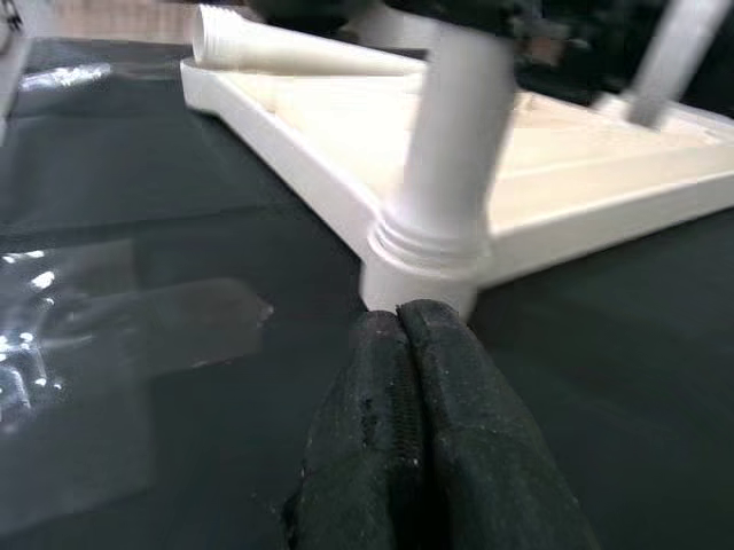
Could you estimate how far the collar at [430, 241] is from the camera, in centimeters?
~16.7 cm.
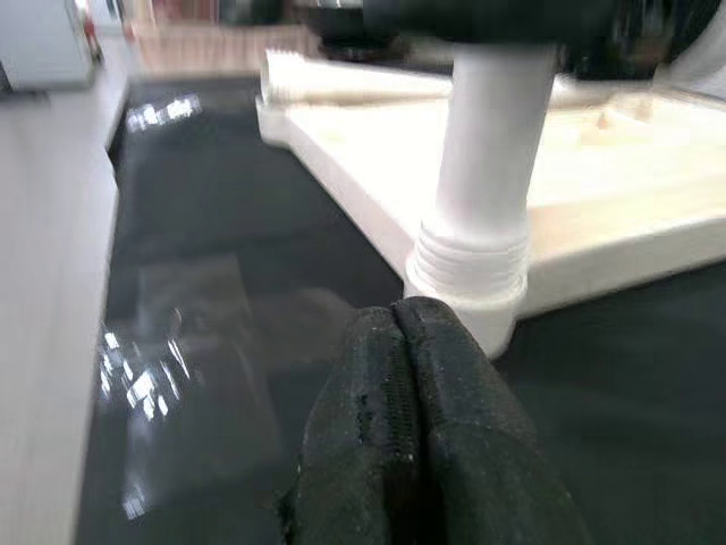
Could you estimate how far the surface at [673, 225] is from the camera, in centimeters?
~23.3 cm.
